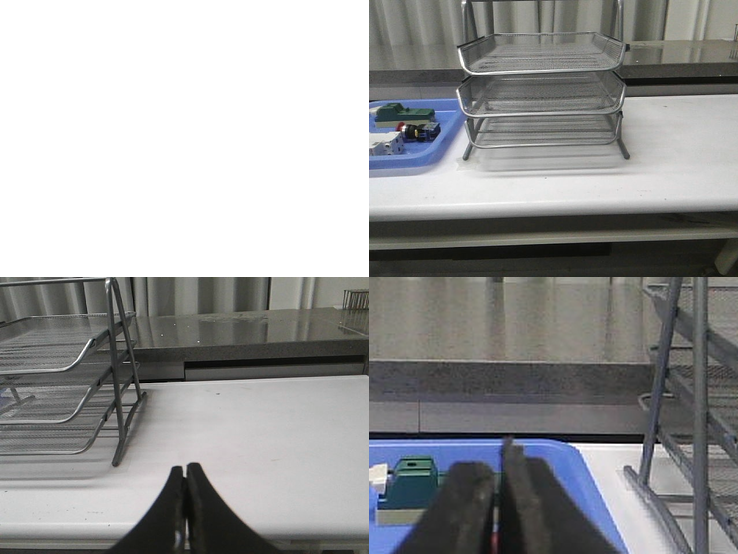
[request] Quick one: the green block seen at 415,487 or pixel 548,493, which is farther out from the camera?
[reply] green block seen at 415,487
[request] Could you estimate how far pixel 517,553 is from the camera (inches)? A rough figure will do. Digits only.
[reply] 4
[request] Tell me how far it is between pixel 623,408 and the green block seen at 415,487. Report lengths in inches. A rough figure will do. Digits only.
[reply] 12
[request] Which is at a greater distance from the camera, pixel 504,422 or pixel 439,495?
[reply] pixel 504,422
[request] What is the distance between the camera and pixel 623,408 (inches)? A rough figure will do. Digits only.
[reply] 31
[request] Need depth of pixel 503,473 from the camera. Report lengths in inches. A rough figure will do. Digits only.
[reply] 5
